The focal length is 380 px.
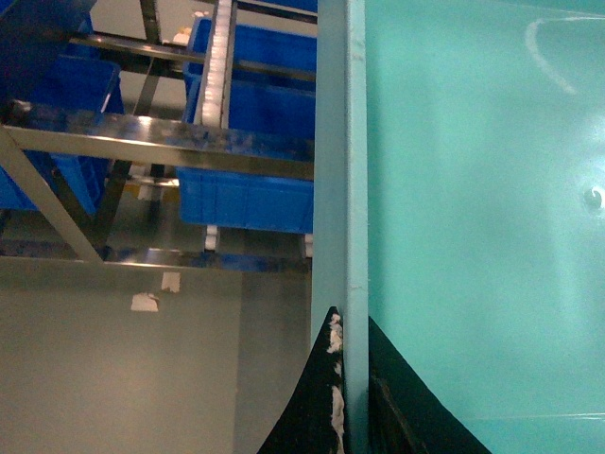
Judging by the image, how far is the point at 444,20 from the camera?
0.697 feet

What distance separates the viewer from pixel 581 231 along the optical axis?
0.204m

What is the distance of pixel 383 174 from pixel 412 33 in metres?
0.083

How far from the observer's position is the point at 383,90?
7.92 inches

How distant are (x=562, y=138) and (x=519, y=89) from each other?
37 mm

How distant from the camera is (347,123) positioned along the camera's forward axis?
7.7 centimetres

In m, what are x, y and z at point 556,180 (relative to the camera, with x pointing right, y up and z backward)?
(0.133, 0.029, -0.208)

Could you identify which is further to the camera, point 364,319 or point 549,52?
point 549,52

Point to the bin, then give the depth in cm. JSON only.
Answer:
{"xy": [473, 189], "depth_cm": 19.7}

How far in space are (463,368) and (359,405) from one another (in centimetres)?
11.7

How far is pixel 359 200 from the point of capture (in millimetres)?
80

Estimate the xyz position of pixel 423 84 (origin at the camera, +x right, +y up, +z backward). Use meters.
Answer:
(0.060, 0.080, -0.205)

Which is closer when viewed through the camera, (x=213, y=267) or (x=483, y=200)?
(x=483, y=200)

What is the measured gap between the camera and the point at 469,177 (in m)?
0.198

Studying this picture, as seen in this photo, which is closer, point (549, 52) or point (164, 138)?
point (549, 52)

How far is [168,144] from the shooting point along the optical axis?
0.444m

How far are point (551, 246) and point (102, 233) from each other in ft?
2.874

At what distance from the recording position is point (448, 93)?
0.206 m
